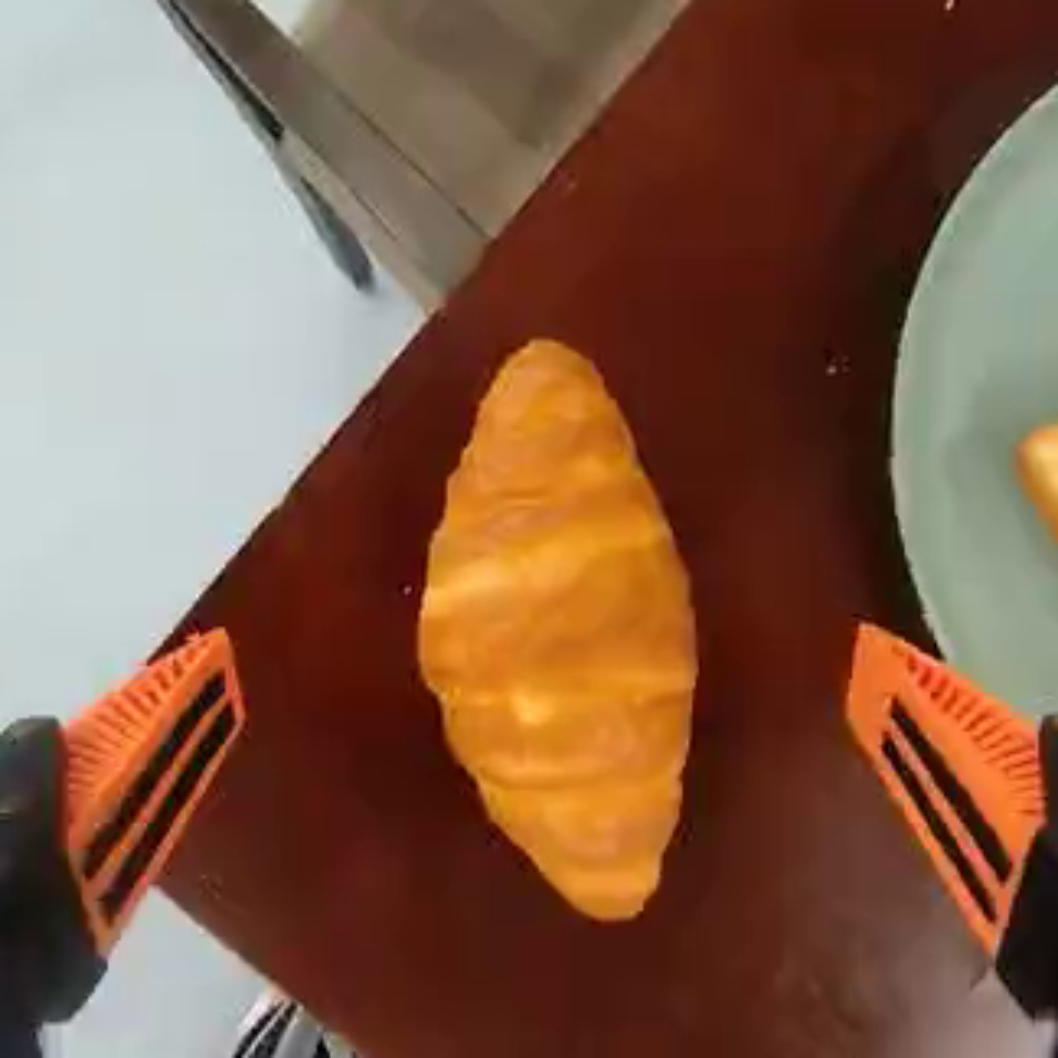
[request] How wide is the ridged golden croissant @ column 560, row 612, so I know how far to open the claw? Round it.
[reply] 0.07 m.
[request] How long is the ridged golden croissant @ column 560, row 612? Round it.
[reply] 0.13 m.
